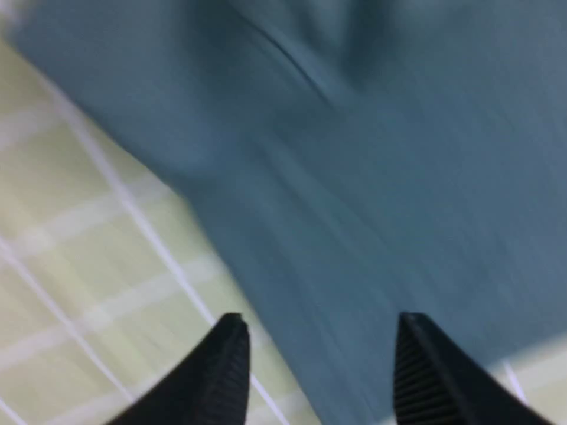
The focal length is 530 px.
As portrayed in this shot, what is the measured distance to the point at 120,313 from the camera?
7.99 inches

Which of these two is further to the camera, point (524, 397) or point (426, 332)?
point (524, 397)

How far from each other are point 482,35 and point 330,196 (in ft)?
0.233

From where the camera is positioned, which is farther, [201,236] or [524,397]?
[524,397]

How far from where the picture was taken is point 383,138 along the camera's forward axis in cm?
17.9

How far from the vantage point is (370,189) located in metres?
0.185

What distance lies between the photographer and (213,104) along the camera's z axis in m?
0.173

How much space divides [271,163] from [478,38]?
3.04 inches

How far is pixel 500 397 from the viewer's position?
3.12 inches

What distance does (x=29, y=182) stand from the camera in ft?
0.600

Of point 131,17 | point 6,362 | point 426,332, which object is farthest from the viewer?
point 6,362

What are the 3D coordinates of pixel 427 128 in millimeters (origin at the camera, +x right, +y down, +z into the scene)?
(49, -28, 178)

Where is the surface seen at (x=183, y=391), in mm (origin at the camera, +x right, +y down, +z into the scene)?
(-16, 28, 84)

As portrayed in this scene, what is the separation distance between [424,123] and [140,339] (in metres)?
0.132

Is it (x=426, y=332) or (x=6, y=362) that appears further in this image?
(x=6, y=362)

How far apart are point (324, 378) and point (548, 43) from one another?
0.147 m

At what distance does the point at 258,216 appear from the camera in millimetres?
188

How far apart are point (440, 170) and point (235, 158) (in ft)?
0.232

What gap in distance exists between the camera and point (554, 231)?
0.188 m

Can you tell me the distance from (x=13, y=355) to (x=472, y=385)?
18.5 centimetres

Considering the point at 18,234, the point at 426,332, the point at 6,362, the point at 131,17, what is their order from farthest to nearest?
the point at 6,362 > the point at 18,234 > the point at 131,17 > the point at 426,332

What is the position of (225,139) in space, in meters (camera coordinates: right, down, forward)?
(-0.019, -0.024, 0.177)

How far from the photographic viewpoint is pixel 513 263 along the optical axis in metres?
0.194
